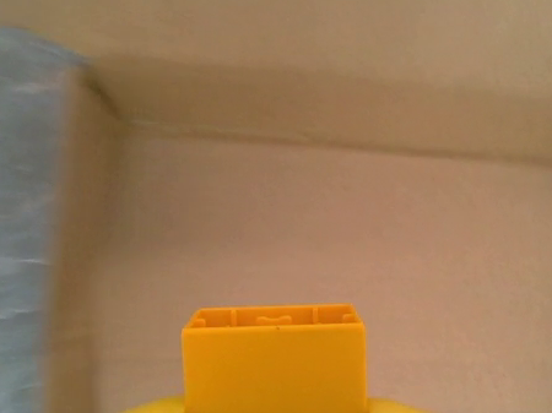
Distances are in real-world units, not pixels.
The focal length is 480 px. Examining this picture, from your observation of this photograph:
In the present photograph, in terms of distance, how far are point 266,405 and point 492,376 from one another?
189 mm

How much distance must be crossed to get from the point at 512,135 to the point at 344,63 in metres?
0.100

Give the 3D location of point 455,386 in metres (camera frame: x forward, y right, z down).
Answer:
(0.225, 0.086, 0.086)

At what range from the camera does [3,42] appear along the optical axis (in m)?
0.225

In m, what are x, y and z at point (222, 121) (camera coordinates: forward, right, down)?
(0.221, -0.024, -0.038)

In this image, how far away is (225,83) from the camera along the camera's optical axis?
192mm

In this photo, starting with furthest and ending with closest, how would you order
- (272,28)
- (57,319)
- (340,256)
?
(340,256)
(57,319)
(272,28)

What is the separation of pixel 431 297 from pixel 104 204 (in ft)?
0.522

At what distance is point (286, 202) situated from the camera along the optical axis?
0.230 m

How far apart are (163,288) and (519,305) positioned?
6.85 inches

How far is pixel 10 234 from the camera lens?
0.208 meters

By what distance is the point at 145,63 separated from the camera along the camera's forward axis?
7.00 inches

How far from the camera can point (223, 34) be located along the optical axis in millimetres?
170

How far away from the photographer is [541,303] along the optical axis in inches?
9.45

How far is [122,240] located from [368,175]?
0.120 meters

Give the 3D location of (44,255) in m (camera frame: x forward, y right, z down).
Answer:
(0.209, -0.101, 0.022)

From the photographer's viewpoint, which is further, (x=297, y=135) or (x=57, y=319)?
(x=297, y=135)

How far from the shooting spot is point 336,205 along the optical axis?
0.233 metres

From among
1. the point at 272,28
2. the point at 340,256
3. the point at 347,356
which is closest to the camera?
the point at 347,356

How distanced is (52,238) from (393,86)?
15.8cm

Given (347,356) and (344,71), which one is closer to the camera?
(347,356)

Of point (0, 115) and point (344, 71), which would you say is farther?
point (0, 115)

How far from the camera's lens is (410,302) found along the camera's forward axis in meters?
0.229
